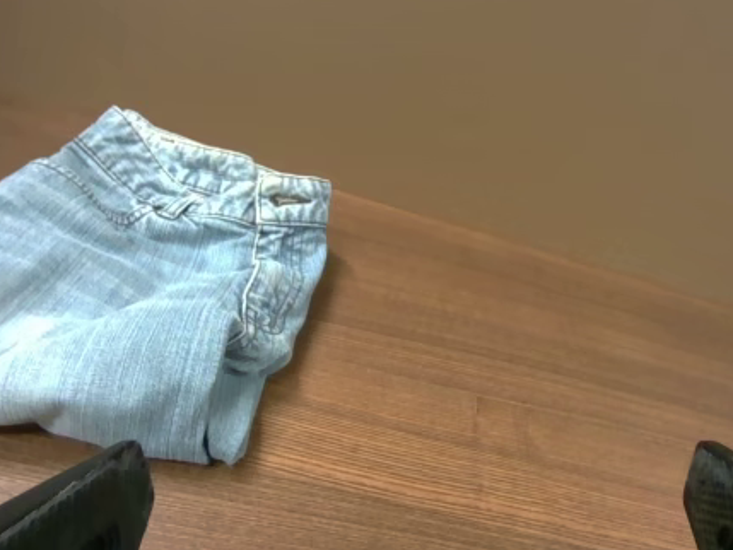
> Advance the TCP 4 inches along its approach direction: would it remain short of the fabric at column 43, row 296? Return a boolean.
True
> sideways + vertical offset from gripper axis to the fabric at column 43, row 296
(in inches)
Left: 8.5 inches / down: 3.0 inches.
